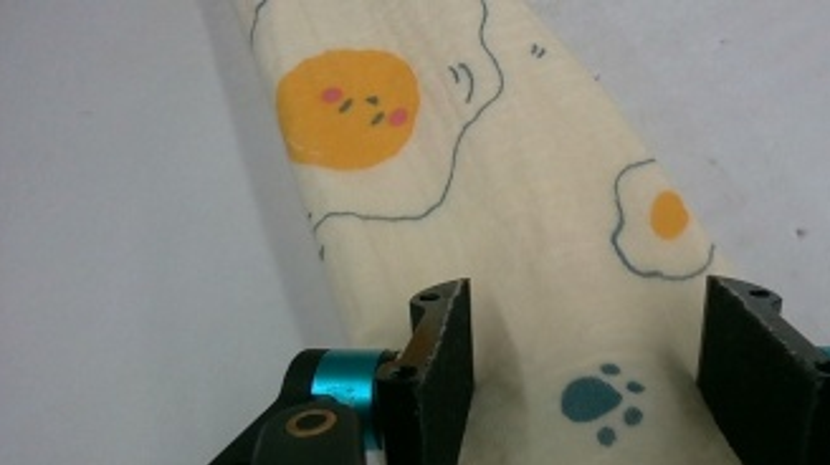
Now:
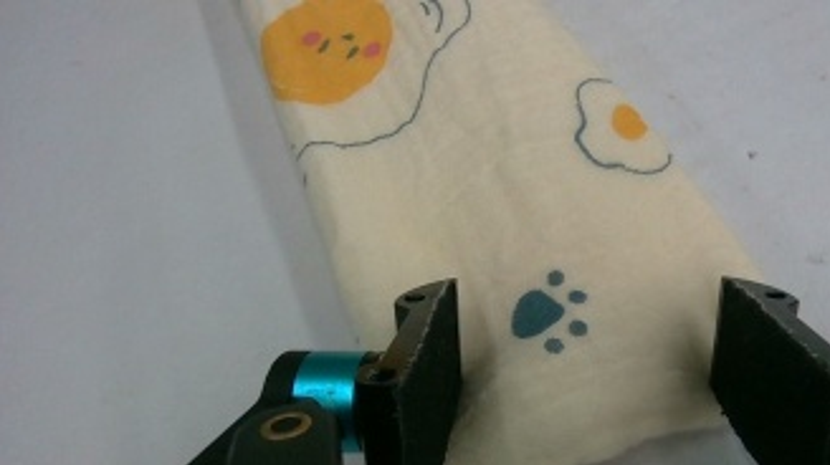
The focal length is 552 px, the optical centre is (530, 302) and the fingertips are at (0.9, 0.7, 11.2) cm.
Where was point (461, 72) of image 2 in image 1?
[494, 152]
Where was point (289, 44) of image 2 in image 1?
[308, 99]
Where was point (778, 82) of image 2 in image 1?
out of view
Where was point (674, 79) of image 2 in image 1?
[715, 140]
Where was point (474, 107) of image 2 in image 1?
[507, 195]
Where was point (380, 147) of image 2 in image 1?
[406, 227]
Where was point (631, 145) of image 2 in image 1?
[670, 245]
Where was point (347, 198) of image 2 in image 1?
[365, 278]
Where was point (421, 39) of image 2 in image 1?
[450, 109]
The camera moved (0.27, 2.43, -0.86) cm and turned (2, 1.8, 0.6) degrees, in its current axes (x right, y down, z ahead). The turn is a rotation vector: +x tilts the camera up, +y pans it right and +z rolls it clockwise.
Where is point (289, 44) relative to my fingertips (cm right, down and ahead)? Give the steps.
Match in image 1: (308, 99)
Lens distortion: small
With the camera's turn undone = (308, 99) rotated by (-2, -1.8, -0.6) degrees = (288, 121)
Shift in y = 121 − 44 = 77 px
Pixels from centre = 121 − 302 = -181 px
Depth = (focal length × move down − pixels from centre × move ahead) ÷ shift = (552 × 2.43 − (-181) × (-0.86)) ÷ 77 = (1341.36 − 155.66) ÷ 77 = 1185.7 ÷ 77 = 15.4 cm
Right of the camera = (x − centre x) × depth ÷ focal length = (289 − 530) × 15.4 ÷ 552 = -6.7 cm
Down from the camera = (y − centre y) × depth ÷ focal length = (44 − 302) × 15.4 ÷ 552 = -7.2 cm
Offset = (right, down, depth) − fingertips = (-6.7, -7.2, 15.4) − (0.9, 0.7, 11.2) = (-7.6, -7.9, 4.2) cm
Is that point where the fingertips would close? no
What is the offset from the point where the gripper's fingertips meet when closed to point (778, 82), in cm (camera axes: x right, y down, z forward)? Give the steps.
Match in image 1: out of view, so can't triangulate
Depth by eye ≈ 14.8 cm
Right of the camera = (x − centre x) × depth ÷ focal length = (778 − 530) × 14.8 ÷ 552 = 6.6 cm
Down from the camera = (y − centre y) × depth ÷ focal length = (82 − 302) × 14.8 ÷ 552 = -5.9 cm
Offset = (right, down, depth) − fingertips = (6.6, -5.9, 14.8) − (0.9, 0.7, 11.2) = (5.7, -6.6, 3.6) cm
Is that point where the fingertips would close? no
